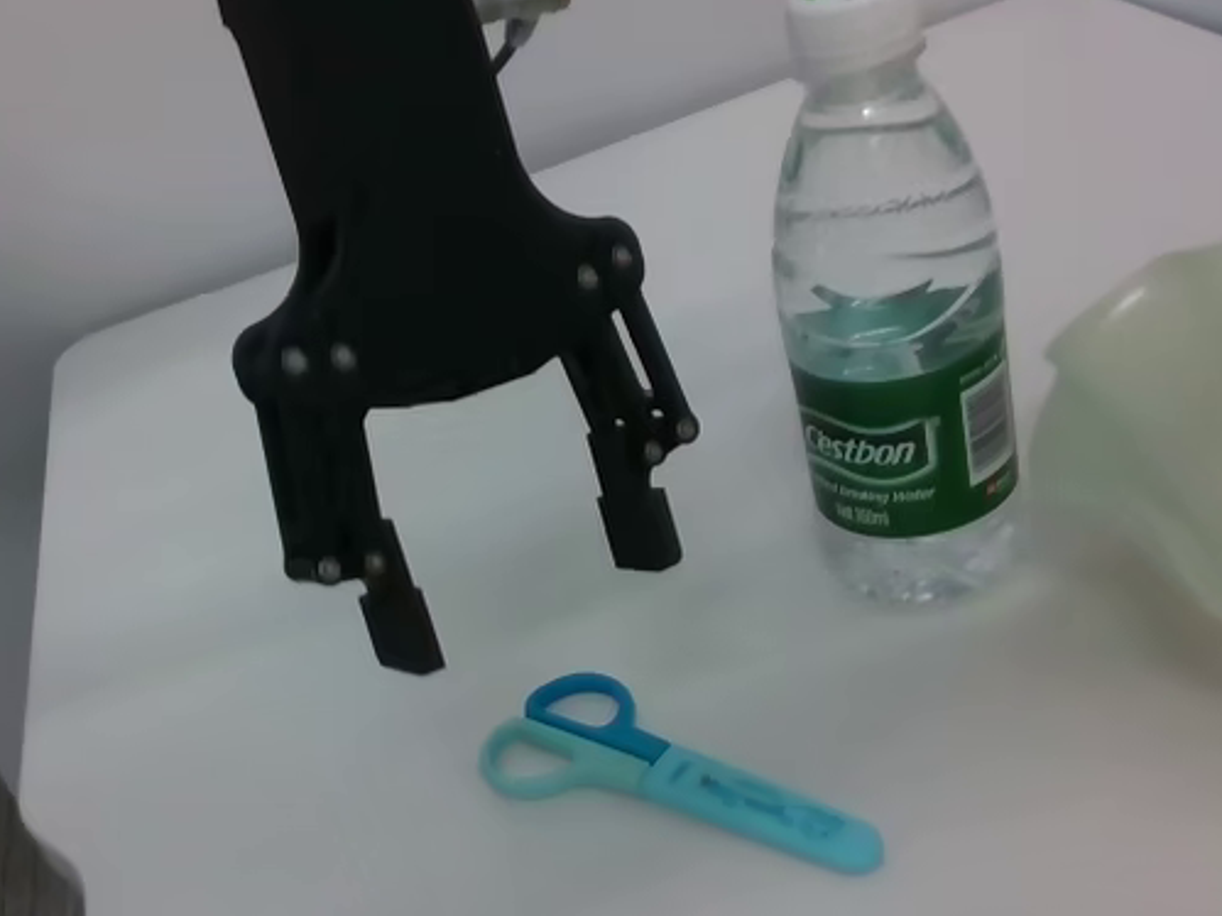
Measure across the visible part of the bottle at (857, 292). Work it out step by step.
Physical size: about 5.8 cm
Edges: (777, 299), (1001, 280)
Size in pixels = sqrt((1001 - 777)^2 + (299 - 280)^2) = 225 px
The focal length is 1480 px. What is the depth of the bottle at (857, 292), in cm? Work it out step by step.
Depth = focal length * physical size / size in pixels = 1480 * 5.8 / 225 = 38.2 cm
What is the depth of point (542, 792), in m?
0.426
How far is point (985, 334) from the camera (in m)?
0.398
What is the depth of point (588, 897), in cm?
39.1
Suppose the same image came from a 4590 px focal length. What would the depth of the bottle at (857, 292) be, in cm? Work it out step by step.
Depth = focal length * physical size / size in pixels = 4590 * 5.8 / 225 = 118.3 cm
